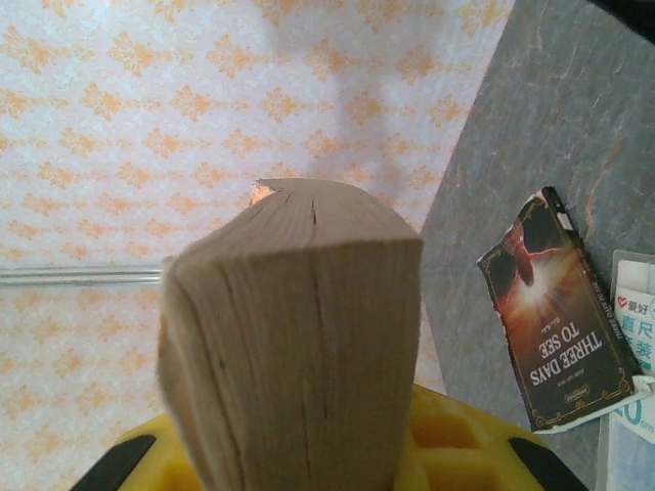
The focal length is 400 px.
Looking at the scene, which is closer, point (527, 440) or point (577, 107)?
point (527, 440)

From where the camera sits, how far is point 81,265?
0.871 metres

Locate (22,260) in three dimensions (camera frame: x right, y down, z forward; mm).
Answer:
(-660, 39, 844)

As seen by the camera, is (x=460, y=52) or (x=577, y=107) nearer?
(x=577, y=107)

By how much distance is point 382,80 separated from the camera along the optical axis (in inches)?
21.79

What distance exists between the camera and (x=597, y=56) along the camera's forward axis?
34.8 cm

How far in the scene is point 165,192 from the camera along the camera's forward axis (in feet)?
2.318

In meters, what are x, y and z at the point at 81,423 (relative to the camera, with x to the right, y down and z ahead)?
(-0.455, 0.331, 0.719)

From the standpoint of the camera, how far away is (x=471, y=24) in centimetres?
49.6

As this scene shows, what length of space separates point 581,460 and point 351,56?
0.520 meters

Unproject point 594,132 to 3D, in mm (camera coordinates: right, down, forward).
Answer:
(234, -98, 354)

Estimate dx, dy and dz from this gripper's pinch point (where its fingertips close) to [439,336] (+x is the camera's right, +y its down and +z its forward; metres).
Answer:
(0.198, 0.137, 0.639)

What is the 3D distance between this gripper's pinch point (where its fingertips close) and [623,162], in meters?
0.344

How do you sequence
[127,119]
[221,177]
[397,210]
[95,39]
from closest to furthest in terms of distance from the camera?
[95,39], [127,119], [221,177], [397,210]

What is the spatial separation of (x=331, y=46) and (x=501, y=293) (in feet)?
1.229

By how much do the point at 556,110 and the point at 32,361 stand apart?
973mm

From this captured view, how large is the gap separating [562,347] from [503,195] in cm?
20.4

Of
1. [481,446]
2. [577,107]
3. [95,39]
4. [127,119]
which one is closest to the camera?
[481,446]

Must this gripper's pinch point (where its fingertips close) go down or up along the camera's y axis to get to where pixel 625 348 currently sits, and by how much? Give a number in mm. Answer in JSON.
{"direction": "down", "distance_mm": 48}

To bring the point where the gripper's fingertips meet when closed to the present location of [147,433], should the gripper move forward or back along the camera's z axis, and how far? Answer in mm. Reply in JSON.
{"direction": "back", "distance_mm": 29}

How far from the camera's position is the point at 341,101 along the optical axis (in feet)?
1.901

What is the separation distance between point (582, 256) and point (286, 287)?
384 millimetres

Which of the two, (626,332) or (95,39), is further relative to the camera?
(95,39)

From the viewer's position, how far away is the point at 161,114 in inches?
22.70

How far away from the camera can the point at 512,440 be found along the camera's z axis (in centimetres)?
6.3

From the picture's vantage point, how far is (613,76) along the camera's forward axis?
33.1 cm

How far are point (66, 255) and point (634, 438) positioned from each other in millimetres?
967
